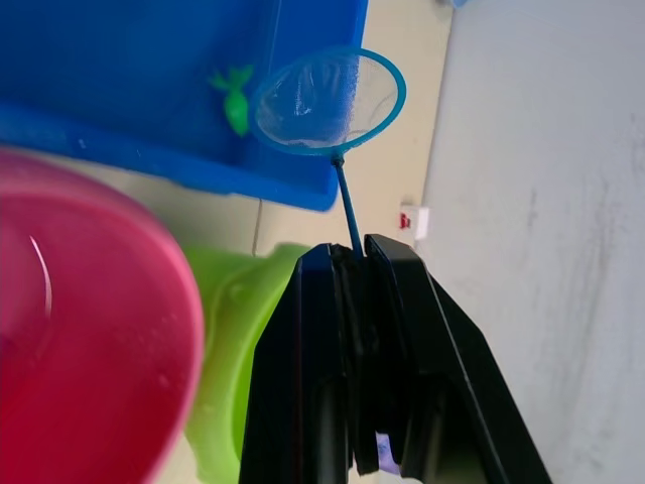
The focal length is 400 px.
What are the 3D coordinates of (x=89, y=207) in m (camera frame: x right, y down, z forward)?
(-0.074, -0.010, 0.123)

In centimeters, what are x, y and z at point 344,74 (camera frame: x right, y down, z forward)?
(1.0, -7.7, 18.4)

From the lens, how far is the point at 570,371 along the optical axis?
21.43 inches

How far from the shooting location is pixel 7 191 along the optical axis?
10.0 centimetres

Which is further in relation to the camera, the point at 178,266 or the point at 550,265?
the point at 550,265

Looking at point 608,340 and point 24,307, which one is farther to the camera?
point 608,340

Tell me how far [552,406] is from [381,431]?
621 millimetres

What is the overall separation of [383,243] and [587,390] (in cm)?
60.5

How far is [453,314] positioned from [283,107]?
0.147m

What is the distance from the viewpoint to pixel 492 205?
0.611m

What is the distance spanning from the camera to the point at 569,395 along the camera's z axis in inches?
21.39

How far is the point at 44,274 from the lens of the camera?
177 millimetres

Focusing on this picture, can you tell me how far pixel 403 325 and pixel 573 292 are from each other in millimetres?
596

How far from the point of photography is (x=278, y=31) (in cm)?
28.1

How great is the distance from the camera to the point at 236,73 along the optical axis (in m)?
0.267

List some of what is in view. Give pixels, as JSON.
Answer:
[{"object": "net", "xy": [329, 100]}]

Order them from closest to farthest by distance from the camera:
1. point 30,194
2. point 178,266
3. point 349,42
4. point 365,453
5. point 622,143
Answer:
point 365,453 < point 30,194 < point 178,266 < point 349,42 < point 622,143

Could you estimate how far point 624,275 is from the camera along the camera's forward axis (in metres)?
0.516
